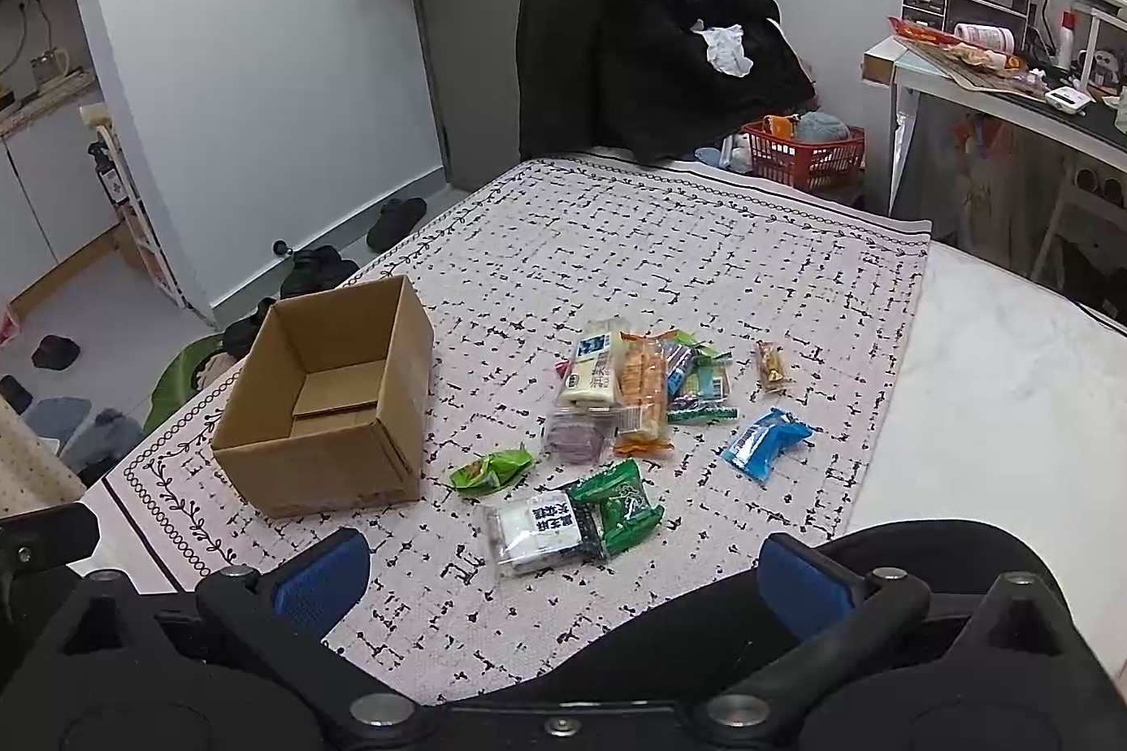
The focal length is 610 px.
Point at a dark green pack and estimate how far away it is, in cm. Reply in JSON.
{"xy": [620, 506], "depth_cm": 41.0}
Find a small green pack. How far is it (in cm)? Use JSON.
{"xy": [490, 468], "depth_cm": 46.5}
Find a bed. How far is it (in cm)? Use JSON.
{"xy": [1033, 383], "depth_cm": 47.9}
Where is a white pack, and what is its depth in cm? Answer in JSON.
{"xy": [541, 529], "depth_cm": 41.1}
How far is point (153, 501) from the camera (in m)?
0.49
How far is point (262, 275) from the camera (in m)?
1.51
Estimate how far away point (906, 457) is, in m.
0.44
